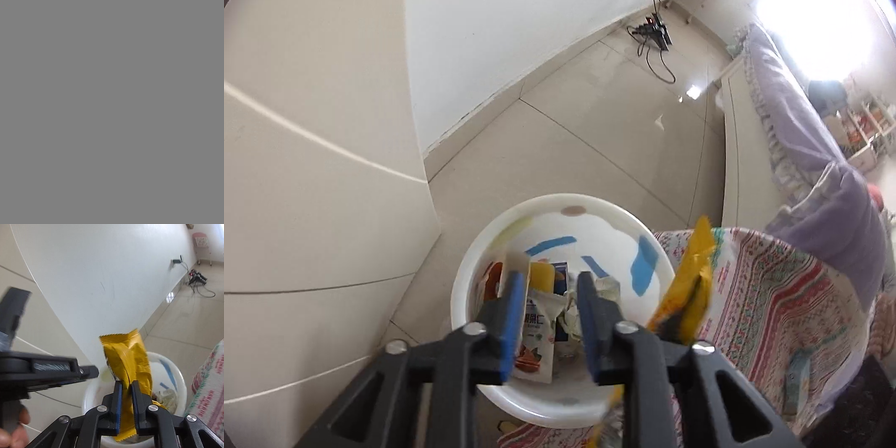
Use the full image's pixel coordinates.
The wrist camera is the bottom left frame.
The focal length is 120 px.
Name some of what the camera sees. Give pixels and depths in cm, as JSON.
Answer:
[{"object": "yellow wrapper", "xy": [127, 356], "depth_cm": 12.4}, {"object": "white bin", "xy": [175, 372], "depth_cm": 17.4}]

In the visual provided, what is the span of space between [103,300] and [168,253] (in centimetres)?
85.6

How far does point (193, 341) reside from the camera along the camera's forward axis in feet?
1.84

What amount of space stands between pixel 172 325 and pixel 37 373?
2.580 feet

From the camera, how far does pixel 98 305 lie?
47.9cm

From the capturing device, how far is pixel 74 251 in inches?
14.15

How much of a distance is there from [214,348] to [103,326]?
411mm

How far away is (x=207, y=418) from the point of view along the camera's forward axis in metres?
0.09

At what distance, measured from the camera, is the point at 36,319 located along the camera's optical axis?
0.23 meters

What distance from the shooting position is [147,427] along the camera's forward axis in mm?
55

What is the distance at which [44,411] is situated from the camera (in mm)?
244

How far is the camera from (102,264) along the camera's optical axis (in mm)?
453

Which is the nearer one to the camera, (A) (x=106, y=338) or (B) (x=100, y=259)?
(A) (x=106, y=338)

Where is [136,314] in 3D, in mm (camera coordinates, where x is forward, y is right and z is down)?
(654, 127, -115)

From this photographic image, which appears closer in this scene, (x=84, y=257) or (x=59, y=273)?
(x=59, y=273)

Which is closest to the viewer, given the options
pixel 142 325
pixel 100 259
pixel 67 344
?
pixel 67 344

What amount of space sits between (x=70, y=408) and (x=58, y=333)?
213mm

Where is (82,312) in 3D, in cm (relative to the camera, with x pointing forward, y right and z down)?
(43.6, -10.8, -8.7)
